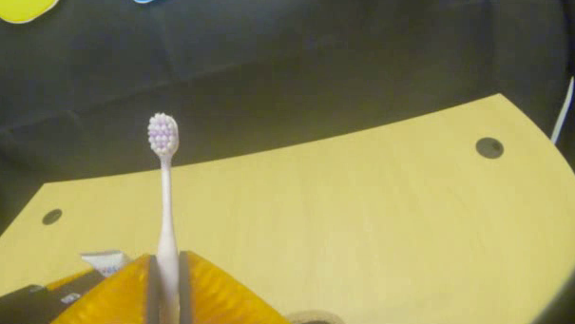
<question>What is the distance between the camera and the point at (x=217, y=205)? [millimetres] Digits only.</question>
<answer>506</answer>
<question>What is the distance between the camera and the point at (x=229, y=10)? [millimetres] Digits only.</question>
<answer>458</answer>
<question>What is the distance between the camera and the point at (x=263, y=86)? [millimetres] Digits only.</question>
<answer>552</answer>
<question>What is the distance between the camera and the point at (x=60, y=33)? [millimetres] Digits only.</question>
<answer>462</answer>
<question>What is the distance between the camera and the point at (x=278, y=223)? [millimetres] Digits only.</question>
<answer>452</answer>
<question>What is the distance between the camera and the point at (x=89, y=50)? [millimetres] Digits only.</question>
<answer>494</answer>
